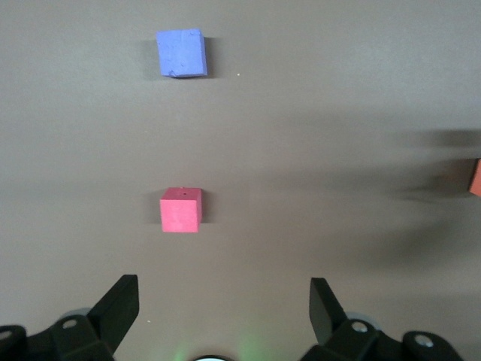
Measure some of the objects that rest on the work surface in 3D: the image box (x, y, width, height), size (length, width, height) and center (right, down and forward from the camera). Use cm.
1. pink cube: [160, 187, 42, 45], [6.7, 6.5, 5.8], [-9.8, 4.8, 51.0] cm

